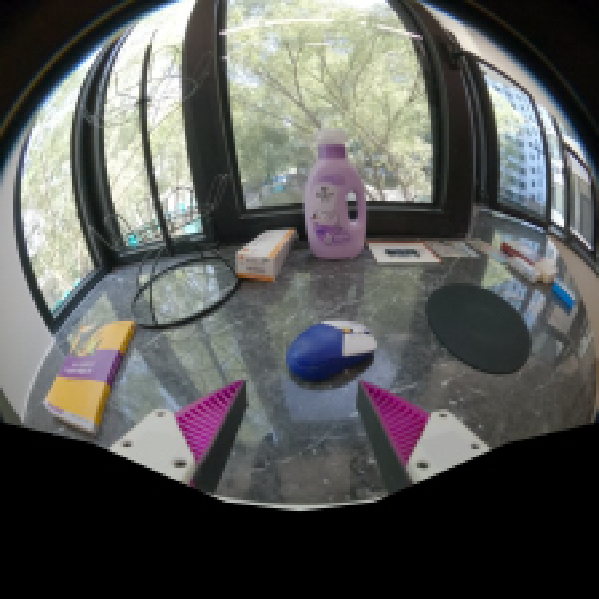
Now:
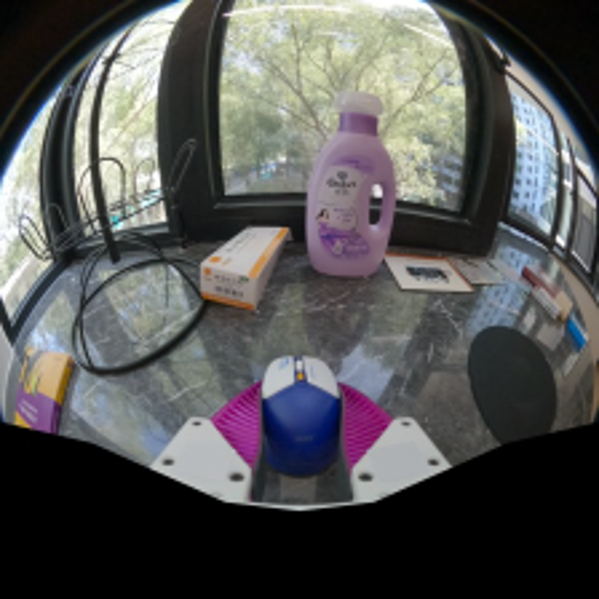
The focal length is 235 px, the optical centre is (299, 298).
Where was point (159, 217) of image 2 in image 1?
[196, 228]
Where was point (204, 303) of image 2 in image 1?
[239, 280]
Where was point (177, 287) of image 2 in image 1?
[218, 274]
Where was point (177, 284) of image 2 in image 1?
[217, 272]
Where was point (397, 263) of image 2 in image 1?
[378, 247]
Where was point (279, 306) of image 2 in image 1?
[291, 279]
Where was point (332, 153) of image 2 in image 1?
[316, 174]
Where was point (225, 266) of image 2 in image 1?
[253, 253]
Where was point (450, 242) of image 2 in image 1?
[426, 228]
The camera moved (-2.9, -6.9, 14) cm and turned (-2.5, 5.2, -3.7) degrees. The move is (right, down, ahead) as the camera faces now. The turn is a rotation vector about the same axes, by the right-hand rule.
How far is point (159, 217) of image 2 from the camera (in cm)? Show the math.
Match in image 1: (196, 228)
Lens distortion: too large to triangulate
Depth: about 42.7 cm
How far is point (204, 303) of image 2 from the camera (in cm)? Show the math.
Match in image 1: (239, 280)
Lens distortion: too large to triangulate
Depth: about 28.6 cm
